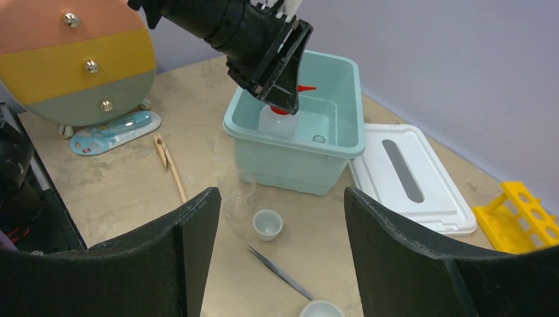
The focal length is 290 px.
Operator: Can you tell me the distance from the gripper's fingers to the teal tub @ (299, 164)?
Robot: 312 mm away.
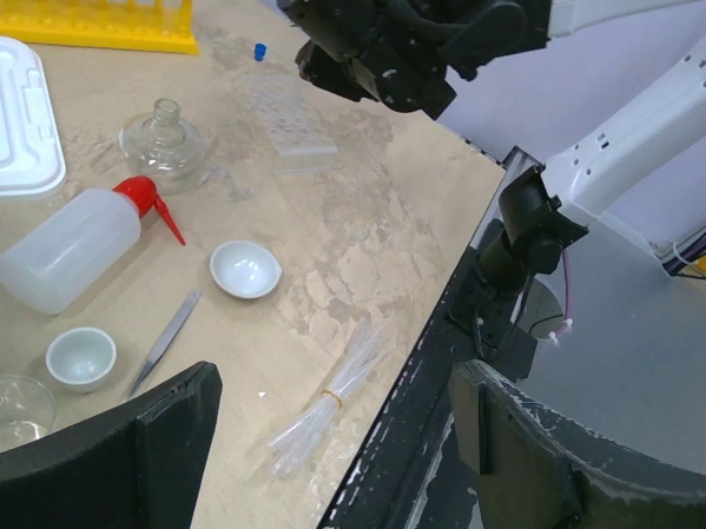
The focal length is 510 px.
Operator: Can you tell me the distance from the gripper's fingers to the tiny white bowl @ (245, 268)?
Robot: 358 mm away.
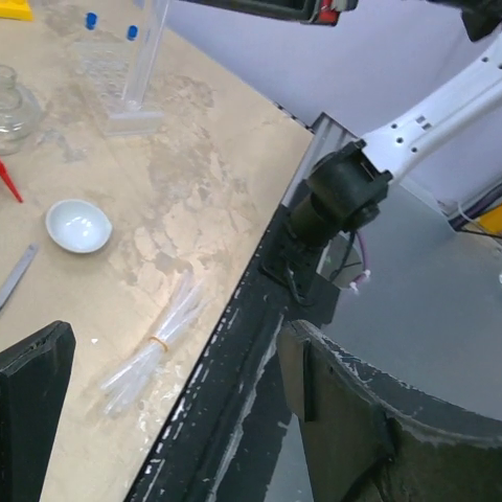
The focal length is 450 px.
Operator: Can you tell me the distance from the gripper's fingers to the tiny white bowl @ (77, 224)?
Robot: 349 mm away.
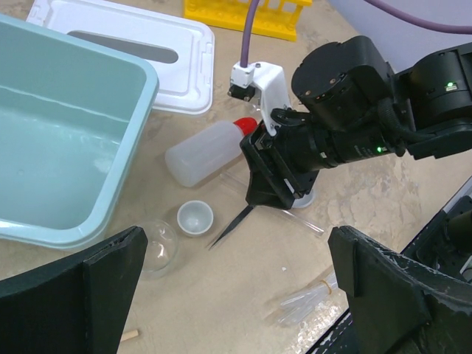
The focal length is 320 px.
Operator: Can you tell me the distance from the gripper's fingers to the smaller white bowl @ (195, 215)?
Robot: 270 mm away.
